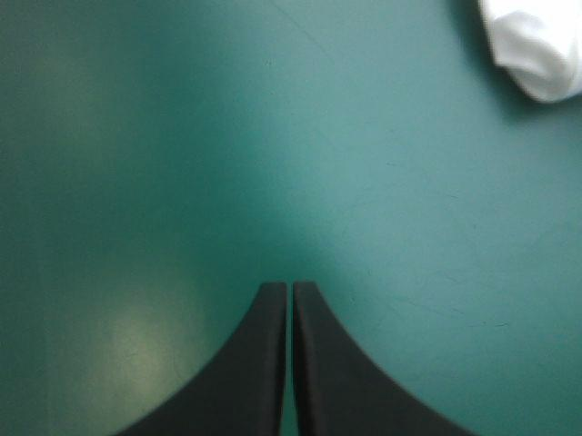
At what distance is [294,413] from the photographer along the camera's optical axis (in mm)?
299

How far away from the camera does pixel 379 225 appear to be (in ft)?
1.011

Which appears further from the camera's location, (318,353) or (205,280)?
(205,280)

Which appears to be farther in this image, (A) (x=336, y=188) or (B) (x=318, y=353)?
(A) (x=336, y=188)

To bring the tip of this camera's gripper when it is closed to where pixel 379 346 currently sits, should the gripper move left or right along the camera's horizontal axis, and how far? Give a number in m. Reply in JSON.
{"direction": "right", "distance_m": 0.060}

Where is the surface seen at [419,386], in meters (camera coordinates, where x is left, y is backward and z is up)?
(-0.086, -0.295, -0.124)

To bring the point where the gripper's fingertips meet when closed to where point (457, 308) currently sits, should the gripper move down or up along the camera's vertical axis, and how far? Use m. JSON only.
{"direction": "down", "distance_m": 0.043}

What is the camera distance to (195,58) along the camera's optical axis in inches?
13.07

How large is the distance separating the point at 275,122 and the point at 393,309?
15.3 cm

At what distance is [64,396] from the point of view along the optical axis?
12.24 inches

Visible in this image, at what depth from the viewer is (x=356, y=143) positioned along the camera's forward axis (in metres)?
0.316

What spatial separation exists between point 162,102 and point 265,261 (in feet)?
0.455

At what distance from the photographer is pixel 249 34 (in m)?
0.331

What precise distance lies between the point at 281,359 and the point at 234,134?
9.42 inches

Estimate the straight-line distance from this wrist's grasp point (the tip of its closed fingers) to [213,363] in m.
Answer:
0.044

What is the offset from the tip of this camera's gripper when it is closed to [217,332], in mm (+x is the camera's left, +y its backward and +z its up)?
(49, -188, -63)

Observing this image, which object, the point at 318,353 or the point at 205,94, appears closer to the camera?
the point at 318,353

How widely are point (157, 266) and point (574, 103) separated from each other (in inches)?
12.08

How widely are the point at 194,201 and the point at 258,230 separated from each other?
0.051 meters

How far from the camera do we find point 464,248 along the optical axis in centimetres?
30.2

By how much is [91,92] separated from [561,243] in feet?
1.129

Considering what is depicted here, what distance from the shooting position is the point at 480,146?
30.9 cm

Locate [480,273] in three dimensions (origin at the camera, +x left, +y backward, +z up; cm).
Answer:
(-12.8, -30.0, -5.2)

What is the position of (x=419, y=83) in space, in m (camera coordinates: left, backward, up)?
(-0.093, -0.317, 0.079)

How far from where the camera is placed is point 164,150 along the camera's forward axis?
0.326 metres
